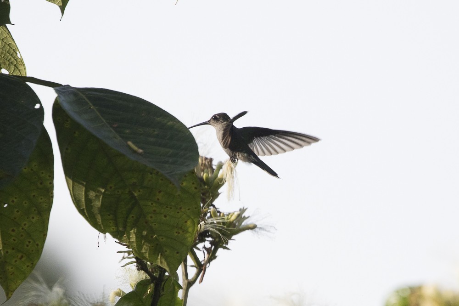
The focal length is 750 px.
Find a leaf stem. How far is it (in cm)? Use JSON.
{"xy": [38, 81], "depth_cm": 51.0}
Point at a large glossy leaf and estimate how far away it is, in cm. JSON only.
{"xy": [128, 196], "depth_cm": 52.5}
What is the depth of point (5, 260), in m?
0.547
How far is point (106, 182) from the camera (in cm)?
52.1
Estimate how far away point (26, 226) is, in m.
0.539
